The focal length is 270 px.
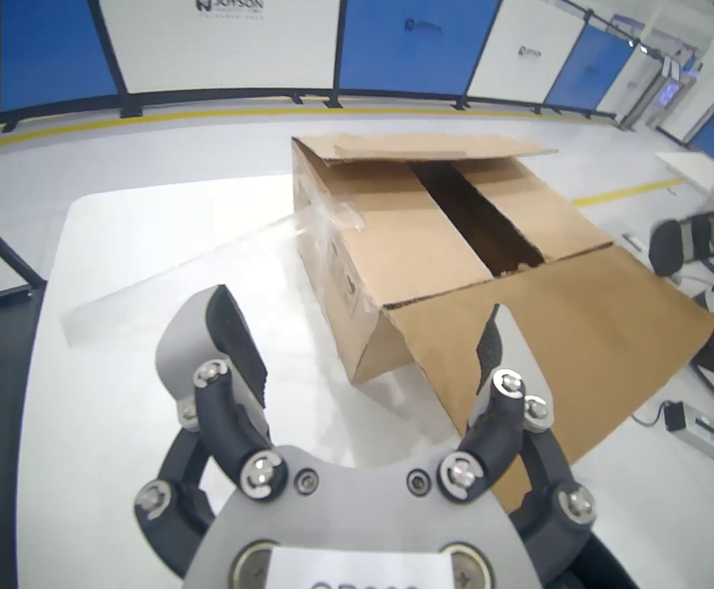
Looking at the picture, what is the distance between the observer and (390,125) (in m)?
2.21

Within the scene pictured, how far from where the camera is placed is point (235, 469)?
0.203ft

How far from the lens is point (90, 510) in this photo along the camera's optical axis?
20.5cm

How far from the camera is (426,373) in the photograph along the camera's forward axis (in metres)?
0.15

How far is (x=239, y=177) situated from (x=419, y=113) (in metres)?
1.91

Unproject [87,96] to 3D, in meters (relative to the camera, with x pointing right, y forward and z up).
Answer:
(-1.798, 1.551, 1.292)

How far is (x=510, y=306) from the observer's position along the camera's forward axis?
19.5 centimetres

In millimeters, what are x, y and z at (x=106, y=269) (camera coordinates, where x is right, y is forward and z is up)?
(-344, 339, 34)

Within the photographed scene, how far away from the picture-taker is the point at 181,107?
1.84 m

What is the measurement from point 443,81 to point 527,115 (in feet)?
4.35

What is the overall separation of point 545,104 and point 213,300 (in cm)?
452.7

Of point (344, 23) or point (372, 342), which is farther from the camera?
point (344, 23)

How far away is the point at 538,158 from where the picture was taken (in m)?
2.39

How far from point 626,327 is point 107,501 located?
18.12 inches

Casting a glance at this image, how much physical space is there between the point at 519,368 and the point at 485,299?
0.367 feet

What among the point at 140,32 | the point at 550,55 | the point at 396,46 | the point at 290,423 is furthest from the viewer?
the point at 550,55

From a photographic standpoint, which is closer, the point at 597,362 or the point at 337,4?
the point at 597,362

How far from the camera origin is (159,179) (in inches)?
55.23

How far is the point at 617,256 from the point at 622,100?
18.694 feet

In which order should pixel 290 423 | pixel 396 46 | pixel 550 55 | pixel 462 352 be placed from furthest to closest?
1. pixel 550 55
2. pixel 396 46
3. pixel 290 423
4. pixel 462 352

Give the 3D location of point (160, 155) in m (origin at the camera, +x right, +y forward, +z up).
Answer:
(-1.206, 1.518, 0.826)

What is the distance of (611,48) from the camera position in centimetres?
272.5
